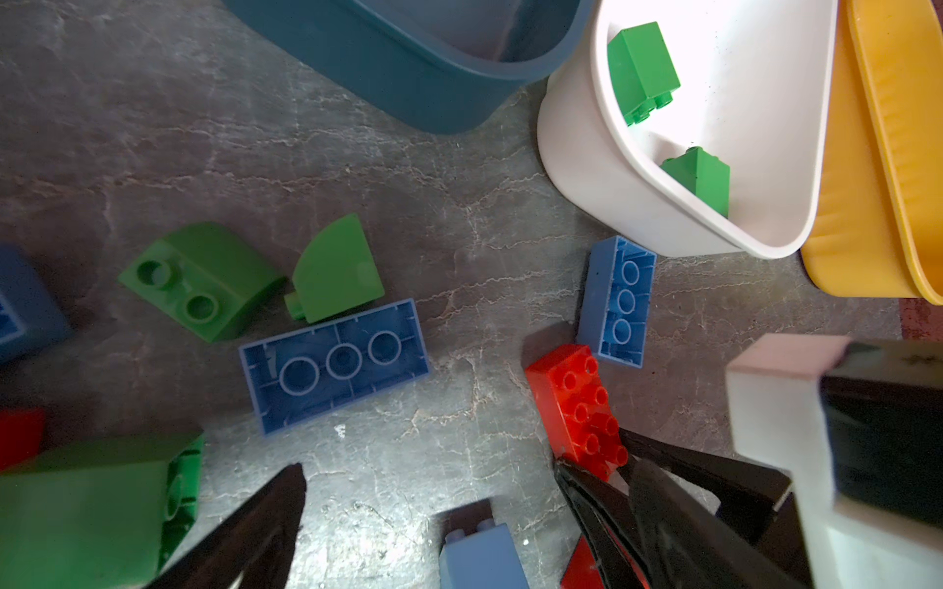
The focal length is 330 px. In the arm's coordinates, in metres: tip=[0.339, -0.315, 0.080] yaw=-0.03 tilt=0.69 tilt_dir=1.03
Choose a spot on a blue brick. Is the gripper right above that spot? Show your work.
Blue brick: at (322, 366)
Spot straight below the gripper: (409, 423)
Gap right in the picture ≈ -0.040 m
Gap up in the picture ≈ 0.028 m
Picture right, in the arm's axes = (cos(yaw), sin(yaw)) = (cos(-0.03), sin(-0.03)) = (1.000, -0.030)
Picture up, in the arm's axes = (-sin(yaw), cos(yaw)) = (0.030, 1.000)
Move = gap right × picture right + gap up × picture up = -0.040 × (1.000, -0.030) + 0.028 × (0.030, 1.000) = (-0.039, 0.029) m
Target = tip + move = (0.339, -0.315) + (-0.039, 0.029) = (0.300, -0.286) m
Length of the move = √((-0.039)² + 0.029²) = 0.049 m
Lined up (within 0.02 m)? 0.049 ≥ 0.02, so no
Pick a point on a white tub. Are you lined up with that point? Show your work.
White tub: at (751, 50)
Spot straight below the gripper: (409, 423)
Gap right in the picture ≈ 0.246 m
Gap up in the picture ≈ 0.237 m
Picture right, in the arm's axes = (cos(yaw), sin(yaw)) = (cos(-0.03), sin(-0.03)) = (1.000, -0.030)
Picture up, in the arm's axes = (-sin(yaw), cos(yaw)) = (0.030, 1.000)
Move = gap right × picture right + gap up × picture up = 0.246 × (1.000, -0.030) + 0.237 × (0.030, 1.000) = (0.253, 0.230) m
Target = tip + move = (0.339, -0.315) + (0.253, 0.230) = (0.592, -0.085) m
Length of the move = √(0.253² + 0.230²) = 0.342 m
Lined up (within 0.02 m)? 0.342 ≥ 0.02, so no
